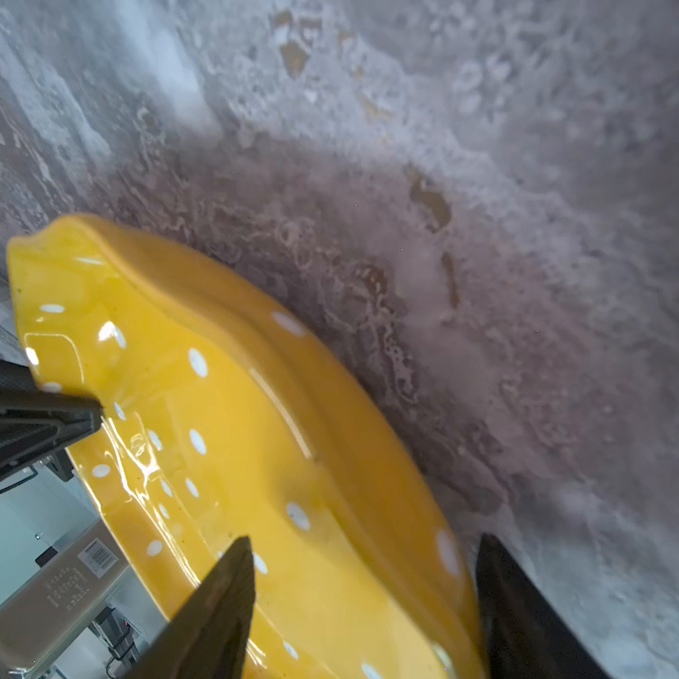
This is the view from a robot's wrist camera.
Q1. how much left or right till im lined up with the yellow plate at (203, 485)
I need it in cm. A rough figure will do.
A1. left by 6 cm

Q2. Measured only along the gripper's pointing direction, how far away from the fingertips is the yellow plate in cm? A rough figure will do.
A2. ~5 cm

